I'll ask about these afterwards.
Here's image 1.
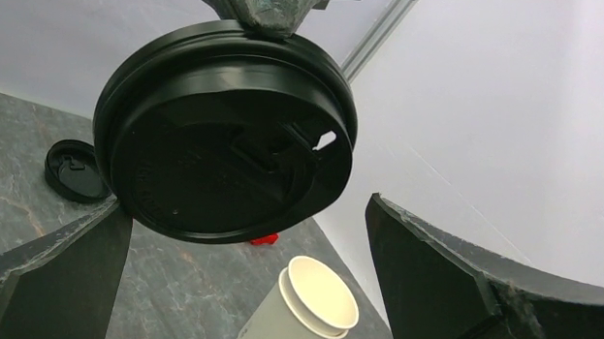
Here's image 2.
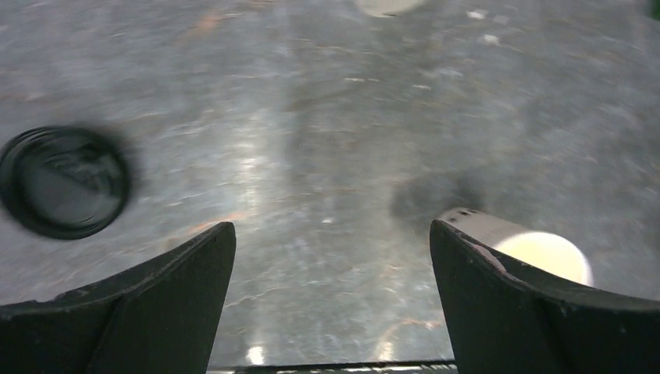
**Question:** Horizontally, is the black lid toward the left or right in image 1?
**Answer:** left

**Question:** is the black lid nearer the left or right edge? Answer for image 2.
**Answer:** left

